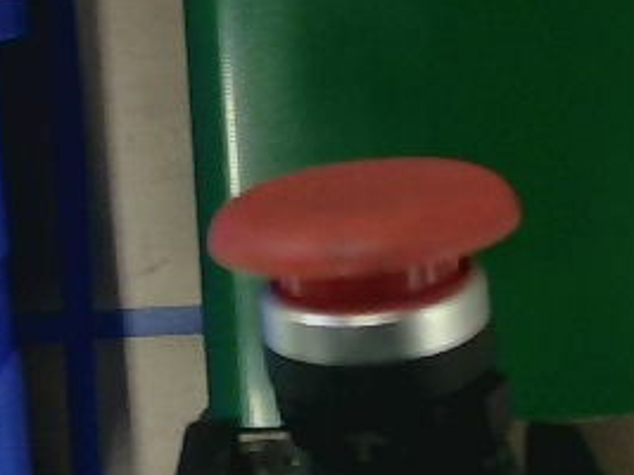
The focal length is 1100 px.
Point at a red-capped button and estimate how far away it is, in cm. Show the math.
Location: (388, 229)
Endpoints: (210, 231), (509, 231)
Size in pixels = 509 − 210 = 299 px
True size ≈ 4.3 cm
Distance = focal length × true size / size in pixels = 1100 × 4.3 / 299 = 15.8 cm
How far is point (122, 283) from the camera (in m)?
0.370
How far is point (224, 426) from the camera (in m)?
0.152
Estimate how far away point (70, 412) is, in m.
0.376
